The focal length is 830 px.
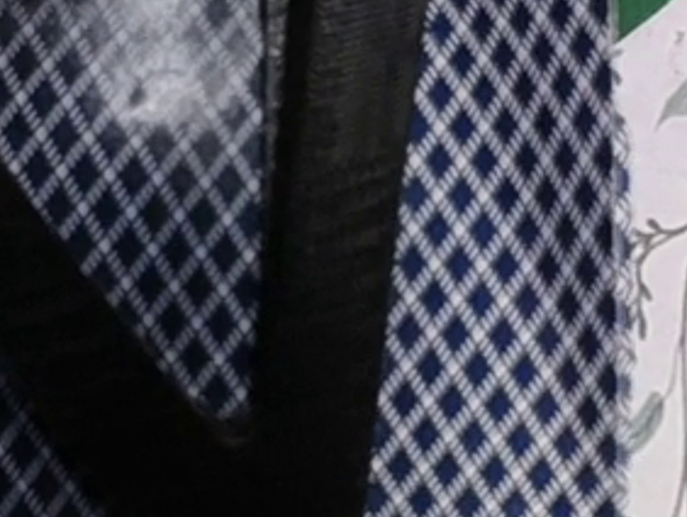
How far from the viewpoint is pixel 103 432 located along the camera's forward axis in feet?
0.22

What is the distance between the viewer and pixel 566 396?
69mm

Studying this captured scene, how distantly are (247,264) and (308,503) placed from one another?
0.02 metres

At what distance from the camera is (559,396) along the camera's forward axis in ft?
0.23

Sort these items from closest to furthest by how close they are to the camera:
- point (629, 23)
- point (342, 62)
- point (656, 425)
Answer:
1. point (342, 62)
2. point (656, 425)
3. point (629, 23)

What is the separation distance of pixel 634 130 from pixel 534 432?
205mm

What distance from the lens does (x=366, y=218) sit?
67mm

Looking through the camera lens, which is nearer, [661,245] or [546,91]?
[546,91]

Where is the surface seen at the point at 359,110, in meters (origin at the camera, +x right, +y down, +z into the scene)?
(0.001, -0.012, 0.066)

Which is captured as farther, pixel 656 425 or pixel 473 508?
pixel 656 425

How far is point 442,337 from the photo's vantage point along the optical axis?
0.07 metres

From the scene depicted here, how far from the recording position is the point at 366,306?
68 millimetres

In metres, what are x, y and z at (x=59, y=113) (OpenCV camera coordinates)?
(-0.024, -0.012, 0.067)

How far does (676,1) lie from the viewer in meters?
0.26

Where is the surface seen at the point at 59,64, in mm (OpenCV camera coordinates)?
(-24, -16, 67)

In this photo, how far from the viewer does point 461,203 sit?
71mm

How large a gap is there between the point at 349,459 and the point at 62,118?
1.48 inches

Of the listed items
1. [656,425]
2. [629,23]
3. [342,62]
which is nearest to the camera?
[342,62]

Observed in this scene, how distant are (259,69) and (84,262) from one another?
0.02m

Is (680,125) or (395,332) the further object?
(680,125)

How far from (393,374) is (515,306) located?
1.2 cm

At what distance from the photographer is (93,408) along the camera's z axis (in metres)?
0.07
